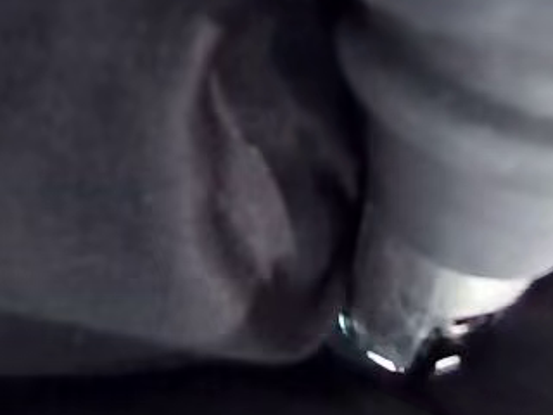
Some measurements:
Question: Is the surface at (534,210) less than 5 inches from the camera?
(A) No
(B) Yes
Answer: (B)

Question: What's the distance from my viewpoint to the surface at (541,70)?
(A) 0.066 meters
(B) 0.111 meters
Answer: (A)

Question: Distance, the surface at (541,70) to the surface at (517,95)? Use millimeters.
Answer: 4 millimeters

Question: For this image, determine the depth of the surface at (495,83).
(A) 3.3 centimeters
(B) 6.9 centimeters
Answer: (B)

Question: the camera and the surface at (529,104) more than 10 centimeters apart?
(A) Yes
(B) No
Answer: (B)

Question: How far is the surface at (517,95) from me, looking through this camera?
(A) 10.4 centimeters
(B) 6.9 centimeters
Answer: (B)

